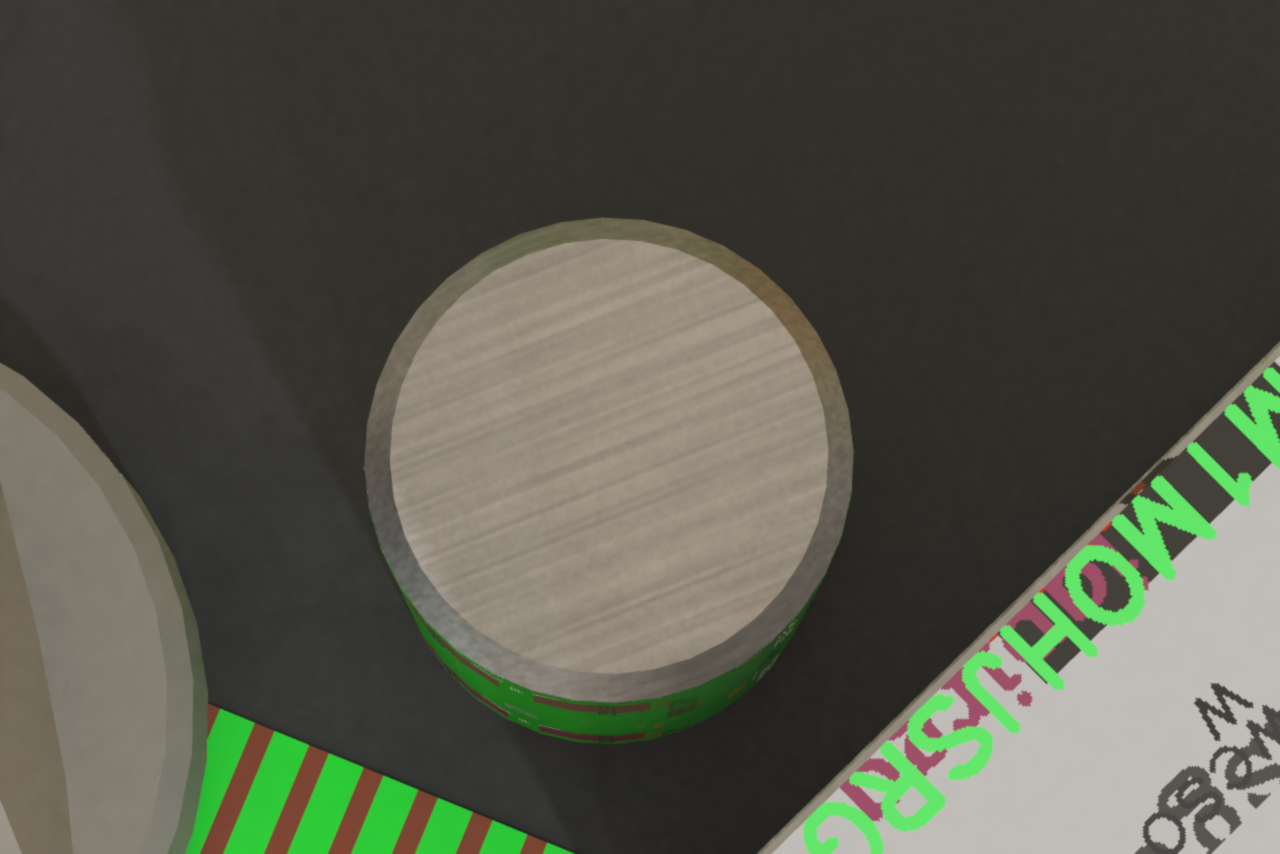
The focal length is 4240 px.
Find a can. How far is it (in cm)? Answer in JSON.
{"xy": [608, 476], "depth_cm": 63.7}
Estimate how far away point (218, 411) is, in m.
0.749
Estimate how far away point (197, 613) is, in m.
0.744
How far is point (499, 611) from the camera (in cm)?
63.4
